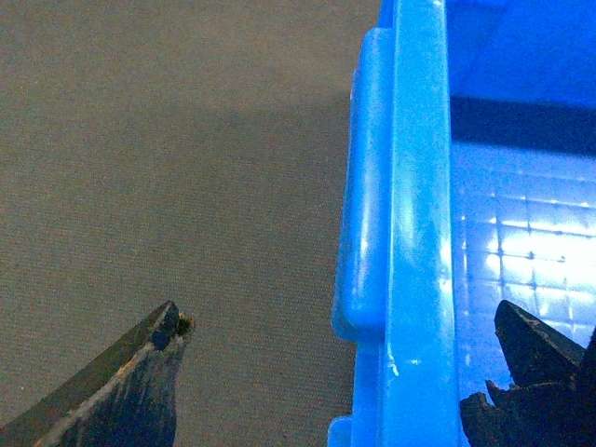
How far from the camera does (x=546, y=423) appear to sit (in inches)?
3.21

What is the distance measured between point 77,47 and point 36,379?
27.1cm

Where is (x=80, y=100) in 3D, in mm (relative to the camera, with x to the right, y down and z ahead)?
(-183, -107, 303)

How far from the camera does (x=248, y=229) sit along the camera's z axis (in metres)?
0.261

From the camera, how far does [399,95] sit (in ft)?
0.311

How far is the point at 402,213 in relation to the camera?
0.084 m

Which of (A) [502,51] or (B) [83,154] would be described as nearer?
(A) [502,51]

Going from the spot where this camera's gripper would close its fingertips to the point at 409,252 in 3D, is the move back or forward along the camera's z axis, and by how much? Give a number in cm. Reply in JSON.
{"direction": "back", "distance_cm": 1.9}

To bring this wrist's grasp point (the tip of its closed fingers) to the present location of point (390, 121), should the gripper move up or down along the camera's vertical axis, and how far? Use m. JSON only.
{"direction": "up", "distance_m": 0.050}

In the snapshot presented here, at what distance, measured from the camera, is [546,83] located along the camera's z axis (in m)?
0.273

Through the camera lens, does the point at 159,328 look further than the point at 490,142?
No

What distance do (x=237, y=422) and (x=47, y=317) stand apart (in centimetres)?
13.8

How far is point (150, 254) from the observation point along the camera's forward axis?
0.831 ft

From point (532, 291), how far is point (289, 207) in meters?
0.171

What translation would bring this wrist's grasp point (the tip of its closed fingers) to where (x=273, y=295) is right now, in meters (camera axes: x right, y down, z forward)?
(-0.030, 0.019, 0.144)

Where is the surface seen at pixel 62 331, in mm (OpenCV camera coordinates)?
(-153, 63, 234)

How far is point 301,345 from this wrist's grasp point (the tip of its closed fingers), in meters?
0.142

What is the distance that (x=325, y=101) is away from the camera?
1.005ft

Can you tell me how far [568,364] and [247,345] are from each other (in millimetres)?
185

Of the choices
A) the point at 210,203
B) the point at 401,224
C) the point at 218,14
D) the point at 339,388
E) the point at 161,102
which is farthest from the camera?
the point at 218,14

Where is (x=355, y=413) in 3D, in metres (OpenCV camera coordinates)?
(0.011, 0.043, 0.088)

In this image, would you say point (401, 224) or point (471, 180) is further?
point (471, 180)

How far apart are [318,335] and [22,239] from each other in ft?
0.694

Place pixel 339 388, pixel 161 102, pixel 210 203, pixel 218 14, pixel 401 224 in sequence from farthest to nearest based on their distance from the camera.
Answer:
pixel 218 14, pixel 161 102, pixel 210 203, pixel 339 388, pixel 401 224

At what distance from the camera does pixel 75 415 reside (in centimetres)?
6.4

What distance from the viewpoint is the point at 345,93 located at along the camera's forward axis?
1.017 feet

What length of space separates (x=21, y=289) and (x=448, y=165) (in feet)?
0.897
